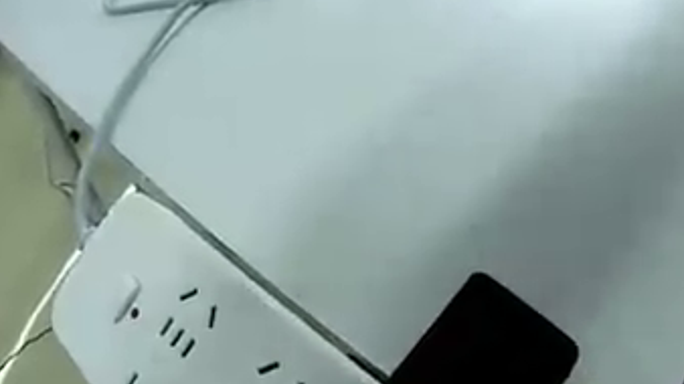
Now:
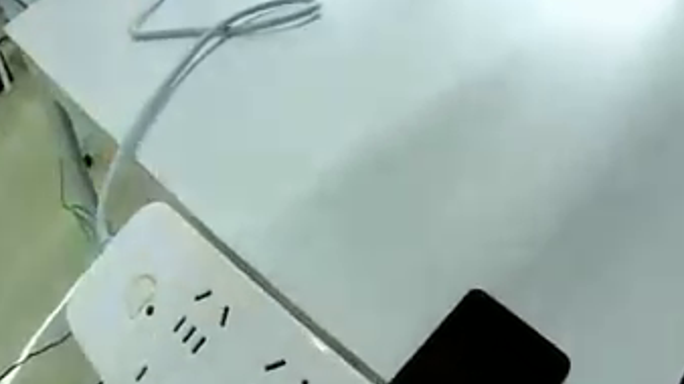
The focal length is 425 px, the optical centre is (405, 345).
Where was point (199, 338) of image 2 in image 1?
[188, 341]
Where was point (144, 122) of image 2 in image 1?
[119, 104]
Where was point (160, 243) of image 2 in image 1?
[142, 238]
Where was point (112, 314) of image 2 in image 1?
[96, 318]
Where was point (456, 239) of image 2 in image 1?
[456, 218]
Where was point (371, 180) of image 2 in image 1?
[363, 156]
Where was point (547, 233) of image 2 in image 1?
[552, 209]
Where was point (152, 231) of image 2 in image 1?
[133, 225]
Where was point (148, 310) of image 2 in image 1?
[133, 312]
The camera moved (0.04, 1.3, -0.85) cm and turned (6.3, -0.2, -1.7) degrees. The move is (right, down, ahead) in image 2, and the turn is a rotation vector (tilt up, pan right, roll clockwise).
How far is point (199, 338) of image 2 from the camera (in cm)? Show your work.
In image 1: (188, 341)
Lens distortion: too large to triangulate
Depth ≈ 13.9 cm
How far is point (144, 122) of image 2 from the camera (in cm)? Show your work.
In image 1: (119, 104)
Lens distortion: too large to triangulate
Depth ≈ 19.4 cm
